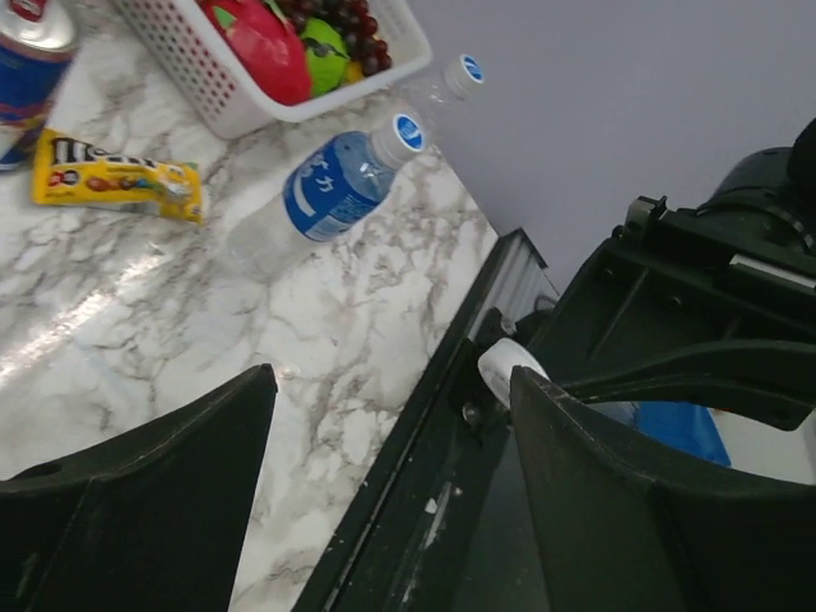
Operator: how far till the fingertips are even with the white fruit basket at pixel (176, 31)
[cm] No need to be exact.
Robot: 36 centimetres.
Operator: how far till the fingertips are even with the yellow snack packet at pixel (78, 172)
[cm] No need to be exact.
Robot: 22 centimetres.
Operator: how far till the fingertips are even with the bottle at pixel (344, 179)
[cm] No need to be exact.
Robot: 21 centimetres.
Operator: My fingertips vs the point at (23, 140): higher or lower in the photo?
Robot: Lower.
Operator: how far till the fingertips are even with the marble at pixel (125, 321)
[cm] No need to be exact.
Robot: 15 centimetres.
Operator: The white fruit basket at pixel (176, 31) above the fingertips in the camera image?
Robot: Yep.
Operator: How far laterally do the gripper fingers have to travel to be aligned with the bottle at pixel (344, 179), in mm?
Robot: Left: 40 millimetres.
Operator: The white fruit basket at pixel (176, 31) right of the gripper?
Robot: Nope.
